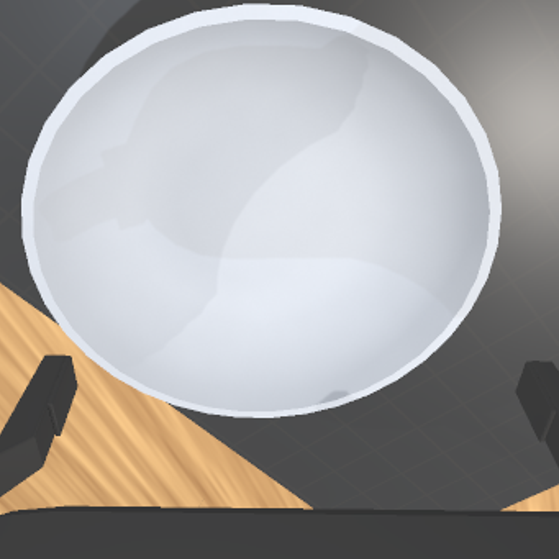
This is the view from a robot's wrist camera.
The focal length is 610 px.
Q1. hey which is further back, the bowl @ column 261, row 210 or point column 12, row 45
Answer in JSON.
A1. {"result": "bowl @ column 261, row 210"}

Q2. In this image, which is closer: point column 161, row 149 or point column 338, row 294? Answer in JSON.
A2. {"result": "point column 161, row 149"}

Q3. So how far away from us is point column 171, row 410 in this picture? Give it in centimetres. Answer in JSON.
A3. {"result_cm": 24.2}

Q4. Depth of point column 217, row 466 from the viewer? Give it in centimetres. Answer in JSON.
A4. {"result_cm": 26.3}

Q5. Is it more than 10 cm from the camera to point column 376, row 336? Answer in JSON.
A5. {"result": true}

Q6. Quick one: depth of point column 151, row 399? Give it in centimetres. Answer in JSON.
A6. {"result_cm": 23.8}

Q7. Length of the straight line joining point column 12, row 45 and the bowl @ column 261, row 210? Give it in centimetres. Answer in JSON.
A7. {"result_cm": 8.0}

